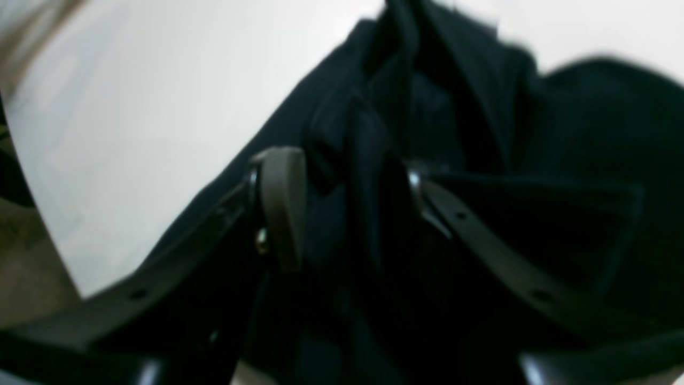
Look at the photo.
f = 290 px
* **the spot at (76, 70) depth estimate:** 21.7 cm.
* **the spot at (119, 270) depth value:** 17.3 cm.
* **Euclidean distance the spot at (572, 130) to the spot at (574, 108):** 1.4 cm.
